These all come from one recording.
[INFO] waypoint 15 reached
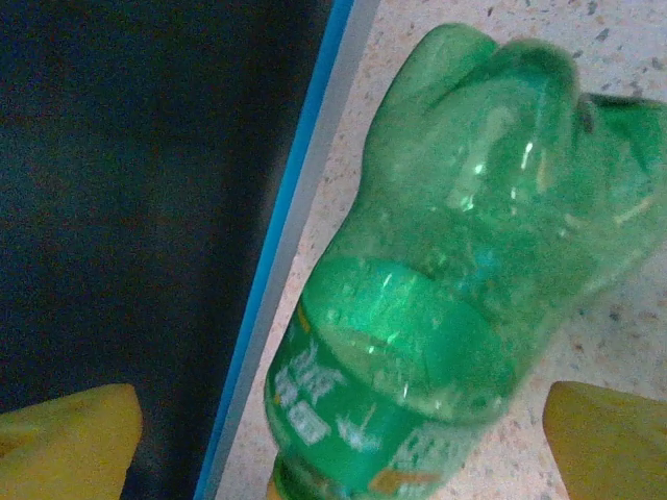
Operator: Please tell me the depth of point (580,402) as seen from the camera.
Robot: 3.2in
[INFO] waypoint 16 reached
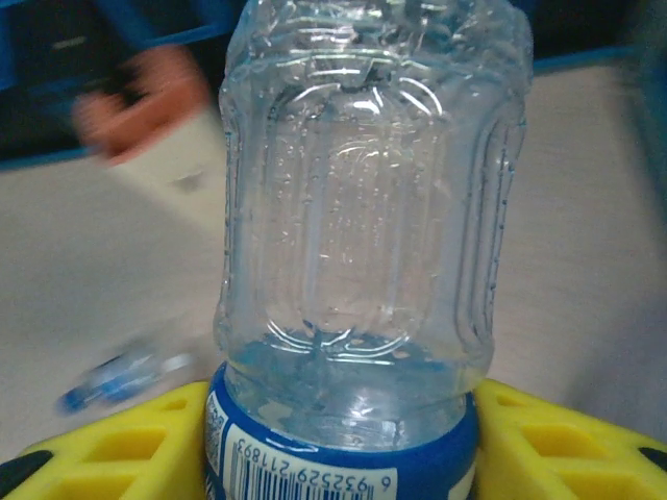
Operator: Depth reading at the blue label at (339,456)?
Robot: 2.5in
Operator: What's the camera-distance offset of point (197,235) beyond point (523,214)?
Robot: 4.2in
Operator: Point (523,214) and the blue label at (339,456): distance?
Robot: 19.8in
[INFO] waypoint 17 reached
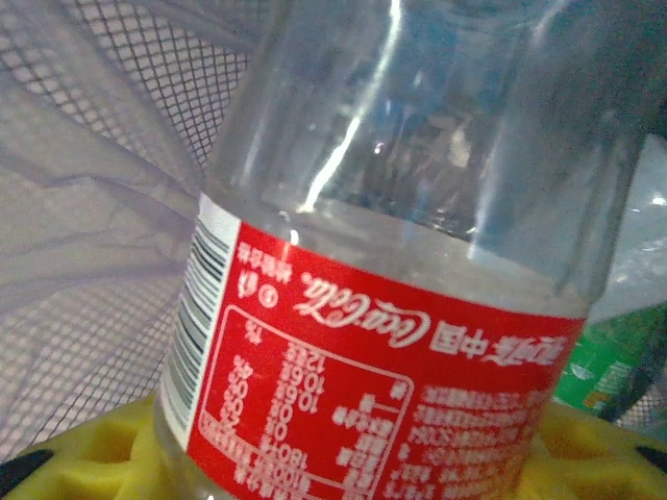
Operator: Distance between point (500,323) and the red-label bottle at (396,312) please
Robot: 0.5in
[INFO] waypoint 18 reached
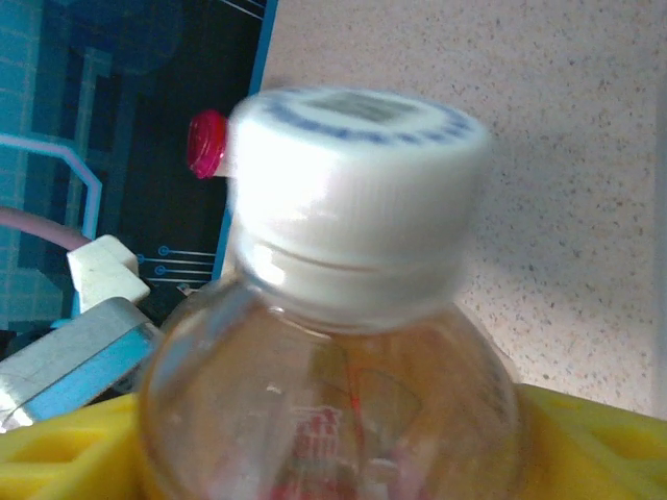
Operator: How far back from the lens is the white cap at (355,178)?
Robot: 2.6in
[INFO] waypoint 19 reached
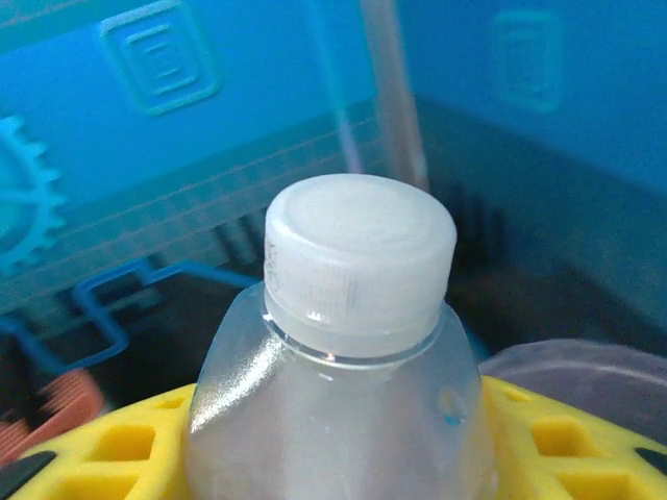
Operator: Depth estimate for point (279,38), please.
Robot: 20.7in
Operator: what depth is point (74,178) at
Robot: 21.4in
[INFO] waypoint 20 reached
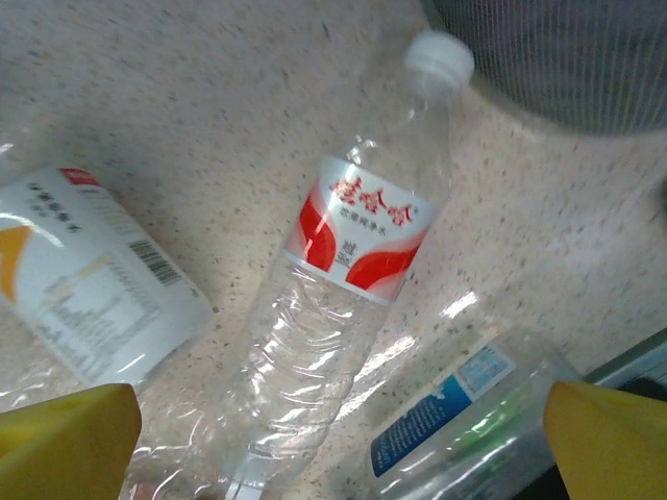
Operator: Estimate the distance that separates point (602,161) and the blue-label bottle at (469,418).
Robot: 6.3in
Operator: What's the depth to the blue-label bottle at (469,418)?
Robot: 7.7in
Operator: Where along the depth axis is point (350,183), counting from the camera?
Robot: 6.7in
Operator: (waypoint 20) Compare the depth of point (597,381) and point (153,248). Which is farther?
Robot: point (597,381)
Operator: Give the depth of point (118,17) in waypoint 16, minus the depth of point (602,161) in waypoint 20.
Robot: 11.5in
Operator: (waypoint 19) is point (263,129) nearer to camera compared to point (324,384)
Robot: no
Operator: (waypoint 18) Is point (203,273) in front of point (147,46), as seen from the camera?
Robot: no
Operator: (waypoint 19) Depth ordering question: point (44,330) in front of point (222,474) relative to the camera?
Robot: no
